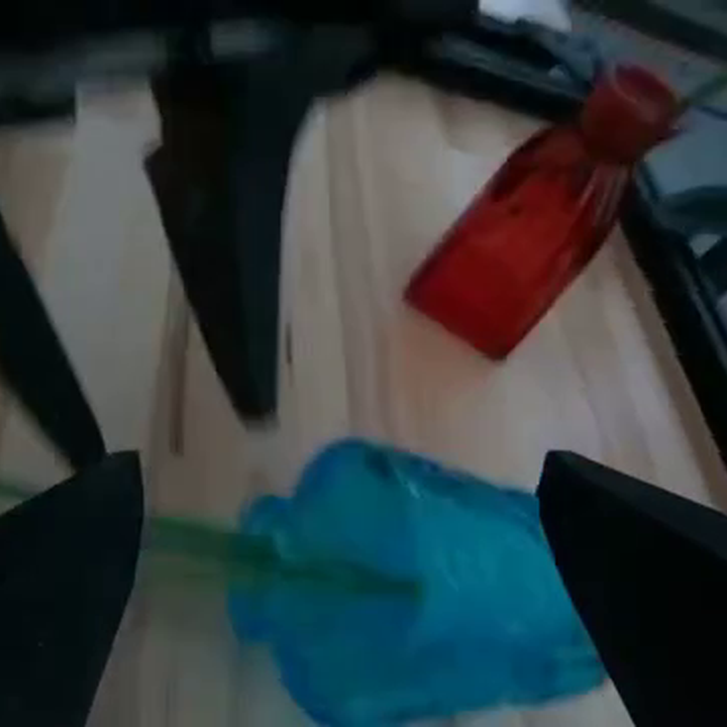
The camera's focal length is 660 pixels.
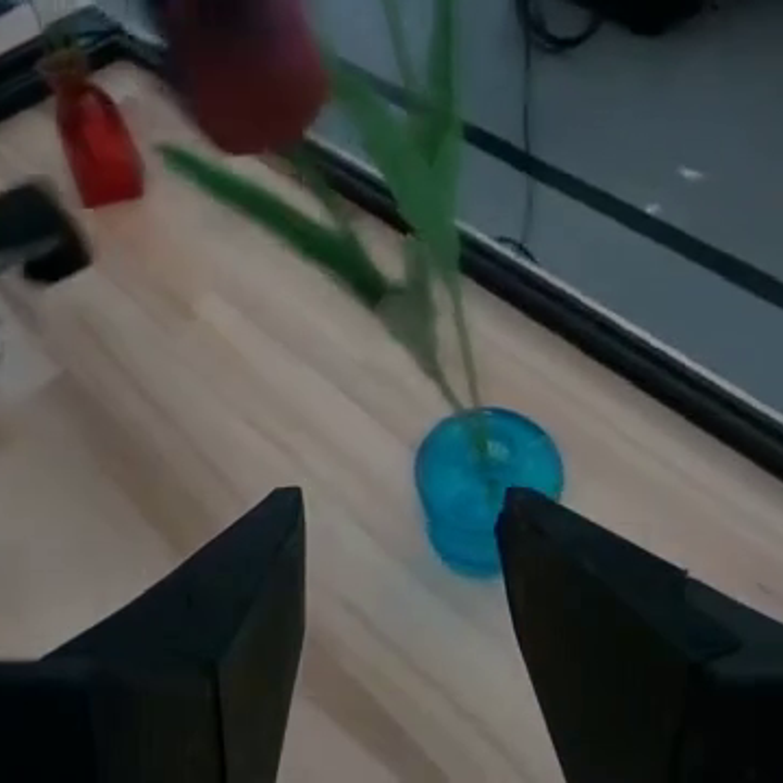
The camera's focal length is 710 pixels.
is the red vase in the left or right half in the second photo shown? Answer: Left.
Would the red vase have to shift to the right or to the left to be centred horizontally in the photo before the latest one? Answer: Left.
